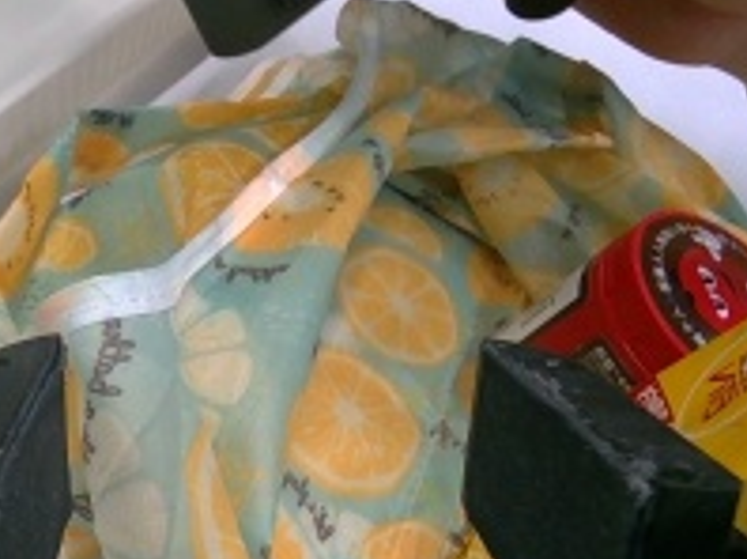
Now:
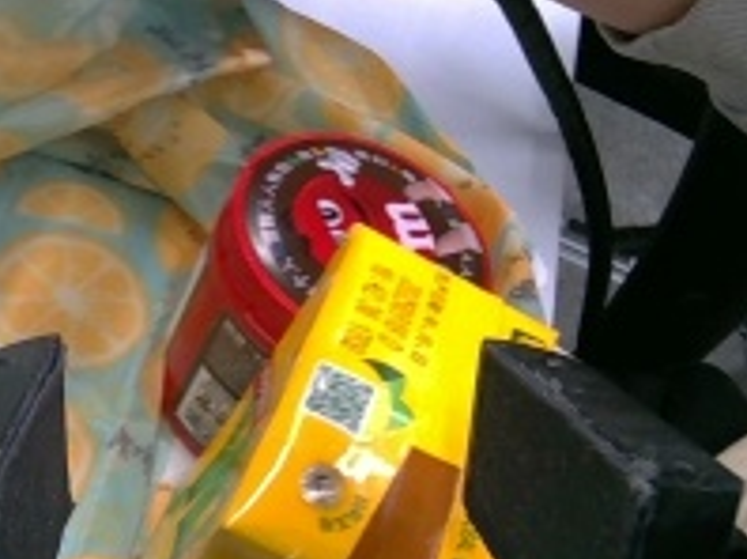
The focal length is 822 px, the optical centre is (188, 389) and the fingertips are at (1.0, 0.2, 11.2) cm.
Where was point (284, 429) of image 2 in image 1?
out of view
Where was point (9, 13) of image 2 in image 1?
[414, 59]
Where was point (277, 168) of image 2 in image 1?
[662, 233]
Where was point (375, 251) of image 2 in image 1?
out of view
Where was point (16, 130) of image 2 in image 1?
[414, 152]
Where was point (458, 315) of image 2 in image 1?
out of view
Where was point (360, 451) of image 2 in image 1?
out of view
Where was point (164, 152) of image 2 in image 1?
[498, 201]
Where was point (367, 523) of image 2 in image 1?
out of view
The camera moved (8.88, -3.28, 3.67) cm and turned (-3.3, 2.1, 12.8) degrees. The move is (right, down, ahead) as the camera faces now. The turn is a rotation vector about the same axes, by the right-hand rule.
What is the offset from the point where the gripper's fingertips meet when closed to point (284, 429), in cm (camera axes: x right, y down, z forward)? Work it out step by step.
Same point in image 1: out of view, so can't triangulate
Estimated depth ≈ 11.6 cm
Right of the camera = (x - centre x) * depth / focal length = (284 - 188) * 11.6 / 822 = 1.4 cm
Down from the camera = (y - centre y) * depth / focal length = (429 - 389) * 11.6 / 822 = 0.6 cm
Offset = (right, down, depth) - fingertips = (1.4, 0.6, 11.6) - (1.0, 0.2, 11.2) = (0.4, 0.4, 0.4) cm
If I closed now, would that point be between the fingertips? yes
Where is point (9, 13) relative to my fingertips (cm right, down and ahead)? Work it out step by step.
Same point in image 1: (414, 59)
Lens distortion: small
Without the rotation = (414, 59) rotated by (3.3, -2.1, -12.8) degrees = (303, -34)
Parallax in x = 303 - 9 = 294 px
Pixels from centre = 303 - 188 = 115 px
Depth = (focal length * move right - pixels from centre * move ahead) / parallax = (822 * 8.88 - 115 * 3.67) / 294 = (7299.36 - 422.05) / 294 = 6877.31 / 294 = 23.4 cm
Right of the camera = (x - centre x) * depth / focal length = (9 - 188) * 23.4 / 822 = -5.1 cm
Down from the camera = (y - centre y) * depth / focal length = (13 - 389) * 23.4 / 822 = -10.7 cm
Offset = (right, down, depth) - fingertips = (-5.1, -10.7, 23.4) - (1.0, 0.2, 11.2) = (-6.1, -10.9, 12.2) cm
If I closed now, would that point be between the fingertips? no
